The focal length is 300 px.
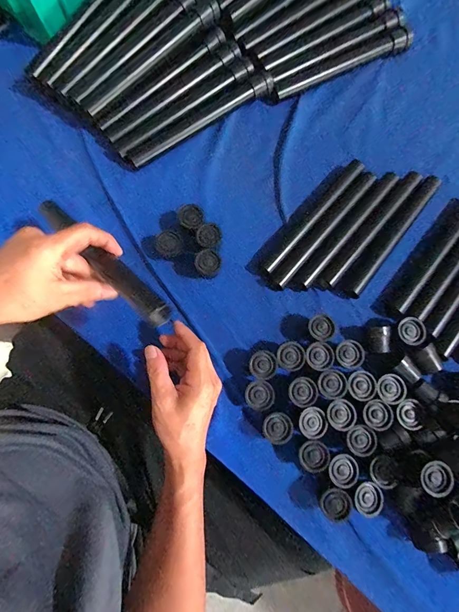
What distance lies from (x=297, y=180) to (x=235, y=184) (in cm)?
9.3

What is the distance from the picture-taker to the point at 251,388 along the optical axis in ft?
1.202

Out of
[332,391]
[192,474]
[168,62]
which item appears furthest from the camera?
[168,62]

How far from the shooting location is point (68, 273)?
299mm

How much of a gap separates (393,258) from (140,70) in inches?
17.71

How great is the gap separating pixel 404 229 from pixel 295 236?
15.6 cm

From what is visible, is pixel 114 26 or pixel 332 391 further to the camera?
pixel 114 26

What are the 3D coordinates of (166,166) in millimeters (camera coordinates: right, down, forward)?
(-94, -207, 448)

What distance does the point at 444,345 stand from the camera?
38.7 cm

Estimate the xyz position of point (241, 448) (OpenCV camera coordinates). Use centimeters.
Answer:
(1.5, 17.7, 37.6)

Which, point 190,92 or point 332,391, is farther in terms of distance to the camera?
point 190,92

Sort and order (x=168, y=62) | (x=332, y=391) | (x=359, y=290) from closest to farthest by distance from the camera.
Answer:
(x=332, y=391) → (x=359, y=290) → (x=168, y=62)

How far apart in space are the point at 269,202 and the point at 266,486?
38.0cm

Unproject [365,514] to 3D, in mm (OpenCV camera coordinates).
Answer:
(150, 229, 332)

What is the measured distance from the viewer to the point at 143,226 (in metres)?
0.430

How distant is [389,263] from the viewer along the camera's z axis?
417 mm

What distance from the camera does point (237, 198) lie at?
1.465ft

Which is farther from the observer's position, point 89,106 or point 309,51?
point 309,51

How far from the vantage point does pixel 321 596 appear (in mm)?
905

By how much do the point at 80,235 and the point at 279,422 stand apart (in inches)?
11.52

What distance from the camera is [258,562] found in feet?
1.440

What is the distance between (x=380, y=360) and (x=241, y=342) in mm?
176

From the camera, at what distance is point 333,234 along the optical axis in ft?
1.379
